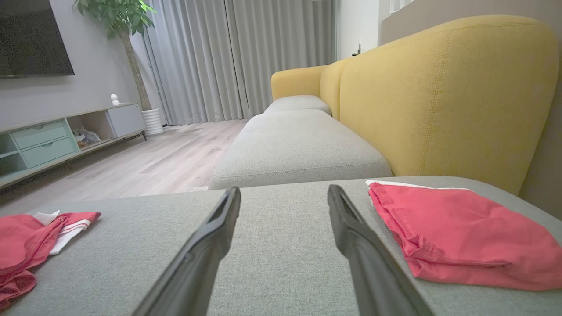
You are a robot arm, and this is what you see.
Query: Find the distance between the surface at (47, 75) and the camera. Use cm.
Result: It's roughly 188 cm from the lens.
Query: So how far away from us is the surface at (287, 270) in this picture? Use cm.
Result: It's about 24 cm away.
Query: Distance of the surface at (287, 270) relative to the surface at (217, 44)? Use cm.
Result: Approximately 379 cm.
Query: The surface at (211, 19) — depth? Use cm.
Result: Looks like 312 cm.
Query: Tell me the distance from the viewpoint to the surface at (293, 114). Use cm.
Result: I'd say 132 cm.
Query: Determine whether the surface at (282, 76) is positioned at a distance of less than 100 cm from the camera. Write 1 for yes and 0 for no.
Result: 0
